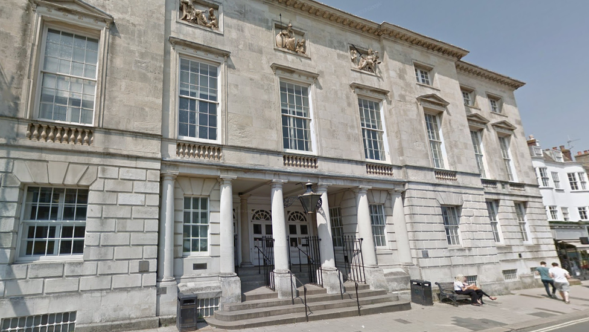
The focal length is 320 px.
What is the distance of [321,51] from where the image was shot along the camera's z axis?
15.0 metres

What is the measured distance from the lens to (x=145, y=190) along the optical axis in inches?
386

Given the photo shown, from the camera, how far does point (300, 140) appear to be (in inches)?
537

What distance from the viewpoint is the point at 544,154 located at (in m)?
31.9

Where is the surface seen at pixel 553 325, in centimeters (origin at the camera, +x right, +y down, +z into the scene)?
(799, 492, 997)

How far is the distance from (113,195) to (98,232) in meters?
1.08

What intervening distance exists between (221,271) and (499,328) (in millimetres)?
8409

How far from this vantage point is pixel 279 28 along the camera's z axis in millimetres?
14367

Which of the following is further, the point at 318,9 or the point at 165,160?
the point at 318,9

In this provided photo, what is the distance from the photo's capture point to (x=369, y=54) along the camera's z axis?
1638cm

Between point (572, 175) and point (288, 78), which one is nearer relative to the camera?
point (288, 78)

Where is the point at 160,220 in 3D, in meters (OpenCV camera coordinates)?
(-4.14, 1.68, 10.01)

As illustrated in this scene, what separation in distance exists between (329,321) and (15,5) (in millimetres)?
12976

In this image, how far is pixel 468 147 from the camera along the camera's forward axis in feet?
59.0

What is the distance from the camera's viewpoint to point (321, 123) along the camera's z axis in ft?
45.6

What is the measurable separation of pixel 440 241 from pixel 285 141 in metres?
8.72

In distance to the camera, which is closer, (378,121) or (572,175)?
(378,121)

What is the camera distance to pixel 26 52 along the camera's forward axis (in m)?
9.16

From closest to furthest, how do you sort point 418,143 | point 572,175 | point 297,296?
point 297,296
point 418,143
point 572,175

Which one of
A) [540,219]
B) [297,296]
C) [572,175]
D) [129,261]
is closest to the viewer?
[129,261]

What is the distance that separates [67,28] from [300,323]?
1148cm

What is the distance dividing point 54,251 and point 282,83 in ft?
32.2

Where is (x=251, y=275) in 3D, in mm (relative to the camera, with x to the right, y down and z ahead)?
(-1647, 4229, 12500)
